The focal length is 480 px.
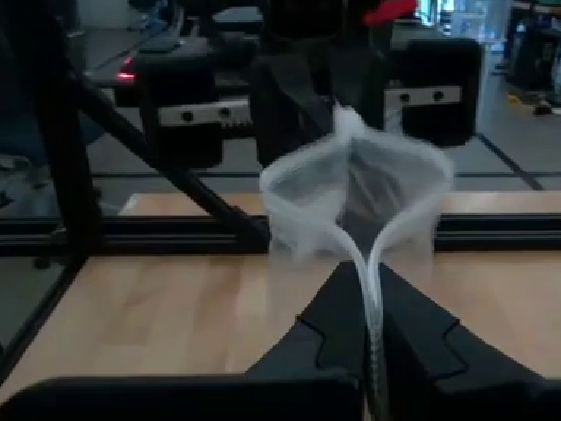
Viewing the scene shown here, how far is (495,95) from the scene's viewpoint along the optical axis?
449.9 centimetres

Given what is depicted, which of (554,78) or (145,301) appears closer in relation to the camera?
(145,301)

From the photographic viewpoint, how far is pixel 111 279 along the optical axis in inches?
23.92

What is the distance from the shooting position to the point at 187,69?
0.828 feet

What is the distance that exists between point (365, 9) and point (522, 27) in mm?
5033

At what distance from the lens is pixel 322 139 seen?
0.210 meters

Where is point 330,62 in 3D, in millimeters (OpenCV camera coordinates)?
(27, -78, 247)

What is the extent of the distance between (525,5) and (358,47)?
16.085 ft

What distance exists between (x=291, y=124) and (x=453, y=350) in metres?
0.195

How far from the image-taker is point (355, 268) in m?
0.100

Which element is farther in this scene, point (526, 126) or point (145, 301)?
point (526, 126)

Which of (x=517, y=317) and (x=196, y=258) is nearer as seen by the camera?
(x=517, y=317)

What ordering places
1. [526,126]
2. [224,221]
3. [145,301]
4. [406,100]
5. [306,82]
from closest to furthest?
[306,82]
[406,100]
[145,301]
[224,221]
[526,126]

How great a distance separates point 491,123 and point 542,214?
11.436ft

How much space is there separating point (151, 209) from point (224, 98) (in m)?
0.513

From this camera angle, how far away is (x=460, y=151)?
128.74 inches

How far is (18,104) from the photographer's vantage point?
2.100 metres

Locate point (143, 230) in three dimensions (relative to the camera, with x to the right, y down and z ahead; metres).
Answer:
(-0.192, 0.027, 0.690)

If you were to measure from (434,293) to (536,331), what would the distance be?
4.64 inches

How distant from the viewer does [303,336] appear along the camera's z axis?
6.9 cm

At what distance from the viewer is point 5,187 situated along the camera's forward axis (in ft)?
7.376

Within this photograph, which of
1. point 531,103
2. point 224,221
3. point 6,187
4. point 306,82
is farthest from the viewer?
point 531,103

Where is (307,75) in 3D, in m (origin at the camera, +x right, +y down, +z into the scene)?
(0.014, -0.069, 0.239)
